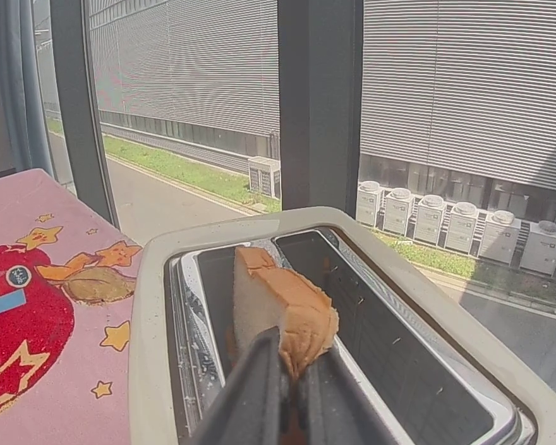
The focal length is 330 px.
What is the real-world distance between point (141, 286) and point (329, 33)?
47.2 cm

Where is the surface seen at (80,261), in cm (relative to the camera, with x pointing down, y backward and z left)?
(6.3, -43.8, 28.2)

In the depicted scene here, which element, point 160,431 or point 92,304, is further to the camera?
point 92,304

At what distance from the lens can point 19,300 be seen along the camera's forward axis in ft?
1.16

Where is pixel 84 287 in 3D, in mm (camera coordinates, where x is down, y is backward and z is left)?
(88, -386, 243)

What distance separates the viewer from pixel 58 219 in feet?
1.80

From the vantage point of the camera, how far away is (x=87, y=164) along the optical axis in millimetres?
1489

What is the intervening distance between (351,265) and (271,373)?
9.3 centimetres

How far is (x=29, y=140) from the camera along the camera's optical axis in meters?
1.78

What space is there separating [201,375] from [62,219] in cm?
57.6

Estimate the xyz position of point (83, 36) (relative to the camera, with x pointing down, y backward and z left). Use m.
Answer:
(-0.835, -1.258, 0.938)

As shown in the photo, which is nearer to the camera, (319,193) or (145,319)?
(145,319)

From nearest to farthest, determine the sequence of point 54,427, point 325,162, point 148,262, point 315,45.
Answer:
1. point 148,262
2. point 54,427
3. point 315,45
4. point 325,162

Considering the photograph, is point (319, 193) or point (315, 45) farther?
point (319, 193)

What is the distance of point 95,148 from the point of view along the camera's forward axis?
149.1 centimetres

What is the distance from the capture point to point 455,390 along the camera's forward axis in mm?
97

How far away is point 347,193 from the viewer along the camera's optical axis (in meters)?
0.61

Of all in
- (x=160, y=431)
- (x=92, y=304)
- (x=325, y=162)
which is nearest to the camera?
(x=160, y=431)

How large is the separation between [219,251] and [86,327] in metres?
0.25

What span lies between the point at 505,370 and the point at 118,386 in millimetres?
291

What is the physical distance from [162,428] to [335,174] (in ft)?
1.72

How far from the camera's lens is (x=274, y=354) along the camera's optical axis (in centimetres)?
8.1

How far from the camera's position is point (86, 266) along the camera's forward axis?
42.8 cm
